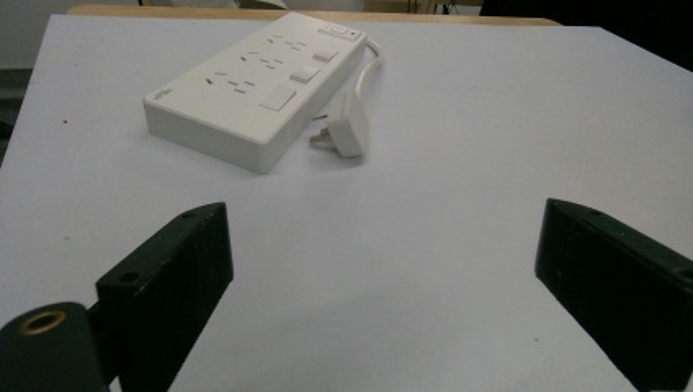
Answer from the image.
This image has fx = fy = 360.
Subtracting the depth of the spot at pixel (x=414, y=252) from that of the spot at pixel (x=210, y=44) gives 13.9 cm.
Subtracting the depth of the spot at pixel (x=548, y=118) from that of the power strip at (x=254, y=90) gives -9.9 cm.
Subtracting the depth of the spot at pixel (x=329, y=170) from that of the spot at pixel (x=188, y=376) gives -10.1 cm.
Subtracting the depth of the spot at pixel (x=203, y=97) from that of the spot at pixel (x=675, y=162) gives 9.3 cm.
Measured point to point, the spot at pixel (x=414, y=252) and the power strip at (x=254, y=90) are 15.4 cm apart.
